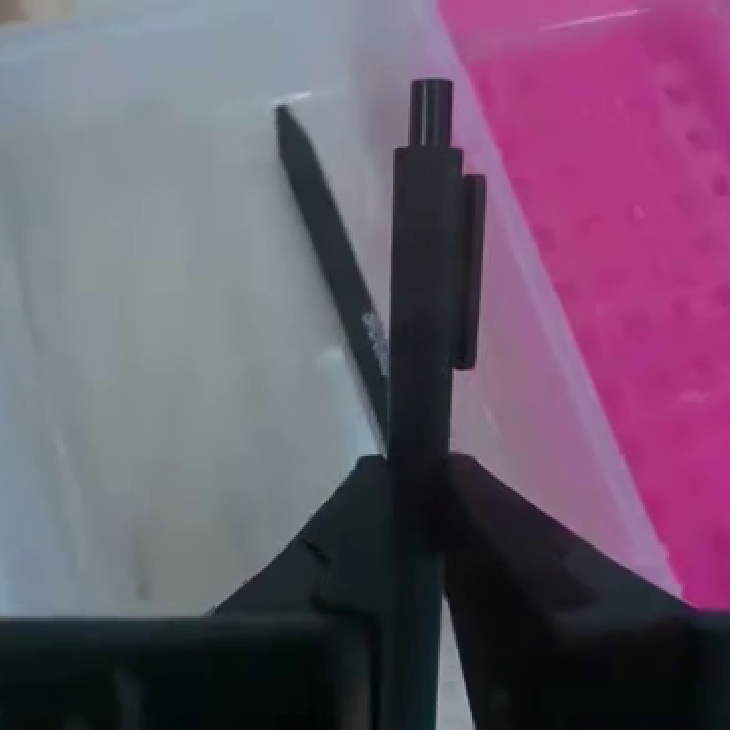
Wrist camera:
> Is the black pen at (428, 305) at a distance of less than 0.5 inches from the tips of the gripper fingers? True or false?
false
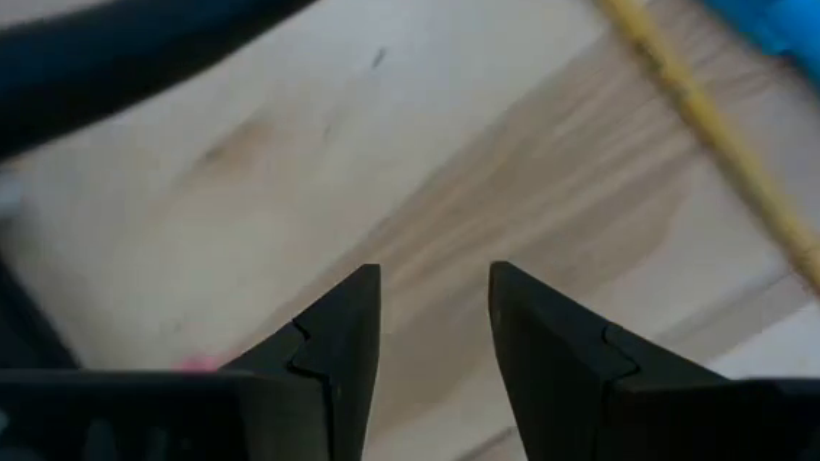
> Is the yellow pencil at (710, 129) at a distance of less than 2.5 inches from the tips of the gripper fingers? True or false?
false
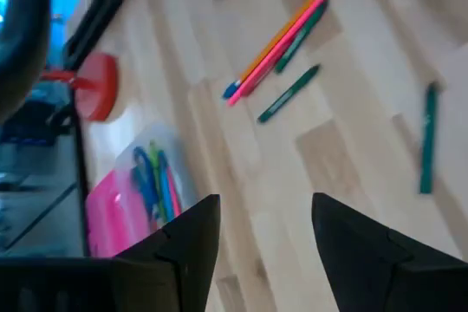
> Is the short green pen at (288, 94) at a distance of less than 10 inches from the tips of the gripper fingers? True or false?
true
